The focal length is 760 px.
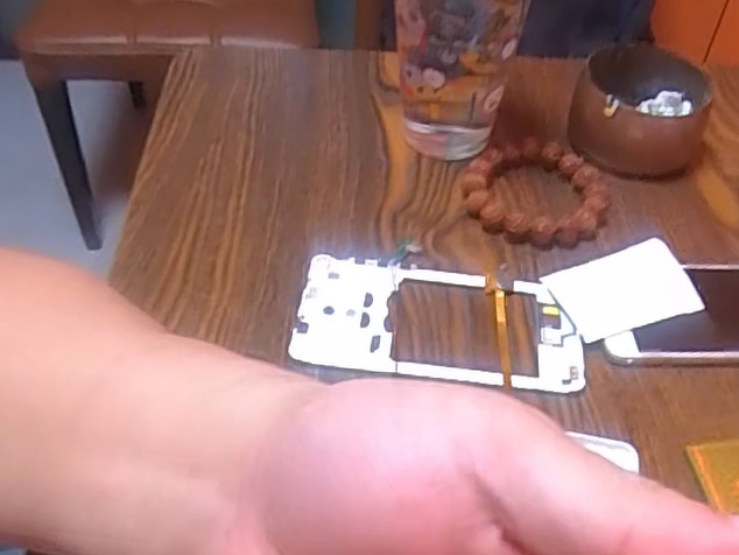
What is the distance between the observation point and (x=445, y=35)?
1.372ft

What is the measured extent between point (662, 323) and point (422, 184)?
0.543 ft

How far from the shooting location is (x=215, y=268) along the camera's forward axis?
41.8 centimetres

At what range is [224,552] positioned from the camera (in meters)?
0.189

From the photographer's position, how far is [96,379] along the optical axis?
24.6 centimetres

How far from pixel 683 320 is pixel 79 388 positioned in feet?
0.969

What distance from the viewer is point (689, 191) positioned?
47.1 centimetres

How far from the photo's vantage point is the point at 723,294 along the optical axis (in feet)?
1.328

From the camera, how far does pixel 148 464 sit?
0.215m

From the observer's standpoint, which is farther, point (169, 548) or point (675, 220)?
point (675, 220)

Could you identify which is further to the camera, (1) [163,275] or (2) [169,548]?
(1) [163,275]

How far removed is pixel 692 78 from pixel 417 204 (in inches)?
8.86

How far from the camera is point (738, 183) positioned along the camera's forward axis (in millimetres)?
479

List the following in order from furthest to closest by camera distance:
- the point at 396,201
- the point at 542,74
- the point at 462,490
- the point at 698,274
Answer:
1. the point at 542,74
2. the point at 396,201
3. the point at 698,274
4. the point at 462,490

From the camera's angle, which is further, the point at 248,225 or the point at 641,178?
the point at 641,178

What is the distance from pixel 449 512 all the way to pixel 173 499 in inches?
3.54

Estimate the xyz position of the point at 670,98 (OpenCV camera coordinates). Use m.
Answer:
(0.204, -0.121, 0.494)

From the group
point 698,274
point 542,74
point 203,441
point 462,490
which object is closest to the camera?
point 462,490

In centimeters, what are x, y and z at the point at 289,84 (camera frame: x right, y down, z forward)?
(-5.7, -13.9, 54.7)

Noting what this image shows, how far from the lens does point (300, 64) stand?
56.3cm

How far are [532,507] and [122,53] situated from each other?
3.740 ft

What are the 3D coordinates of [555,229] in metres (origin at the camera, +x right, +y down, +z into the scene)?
(0.107, -0.028, 0.427)

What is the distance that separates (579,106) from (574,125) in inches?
0.58
